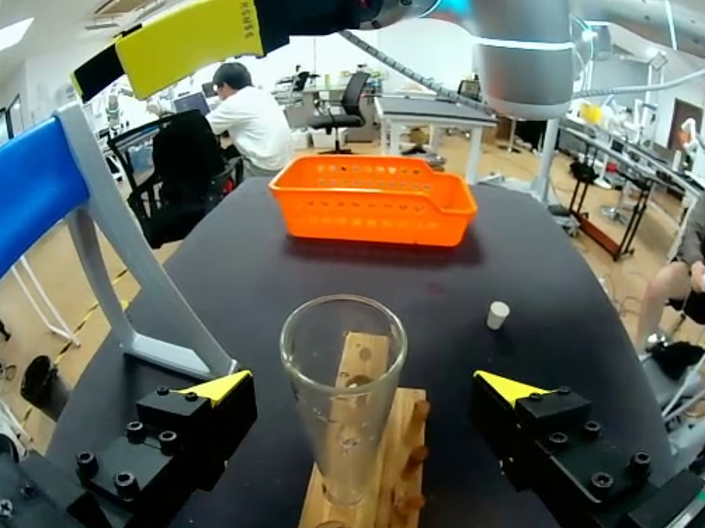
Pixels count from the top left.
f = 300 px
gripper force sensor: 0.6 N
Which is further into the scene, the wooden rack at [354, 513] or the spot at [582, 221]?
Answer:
The spot at [582, 221]
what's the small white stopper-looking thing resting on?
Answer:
it's resting on the dark table.
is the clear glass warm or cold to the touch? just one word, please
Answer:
unknown
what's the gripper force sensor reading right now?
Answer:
the gripper force sensor reads 0.6 N.
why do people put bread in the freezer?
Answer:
freezing it keeps it from going stale or moldy for longer.
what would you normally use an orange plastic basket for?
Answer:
holding and carrying small items
